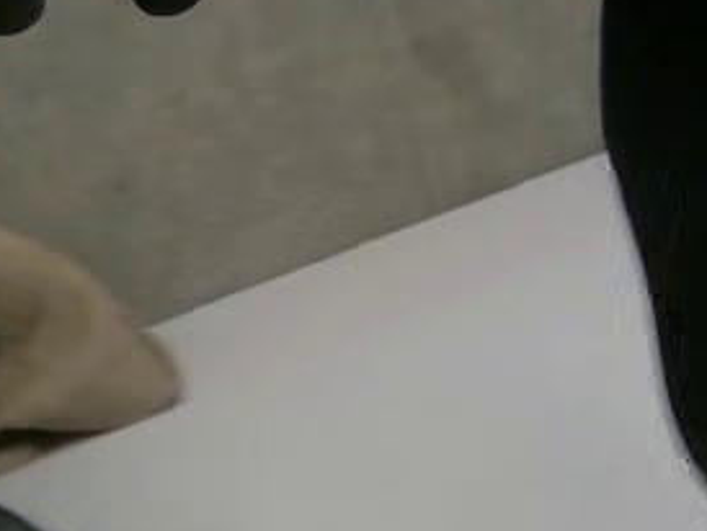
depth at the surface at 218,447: 19.2 inches.
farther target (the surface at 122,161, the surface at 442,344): The surface at 122,161.
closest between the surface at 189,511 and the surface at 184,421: The surface at 189,511.
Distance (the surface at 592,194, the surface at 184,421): 12.4 inches.
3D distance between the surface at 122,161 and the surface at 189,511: 12.7 inches.
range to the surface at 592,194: 27.2 inches.
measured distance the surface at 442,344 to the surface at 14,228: 12.6 inches.
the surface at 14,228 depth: 26.6 inches.
